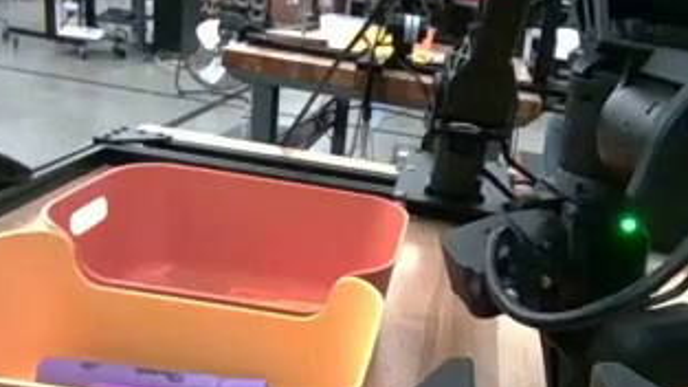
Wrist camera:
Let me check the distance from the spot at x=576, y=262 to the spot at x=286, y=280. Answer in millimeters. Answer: 293 mm
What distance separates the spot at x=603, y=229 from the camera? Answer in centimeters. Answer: 33 cm
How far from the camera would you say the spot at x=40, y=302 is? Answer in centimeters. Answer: 43 cm
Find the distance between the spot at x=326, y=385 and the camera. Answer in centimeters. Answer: 41 cm
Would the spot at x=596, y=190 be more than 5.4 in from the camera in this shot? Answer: yes
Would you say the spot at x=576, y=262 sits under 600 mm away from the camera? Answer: yes
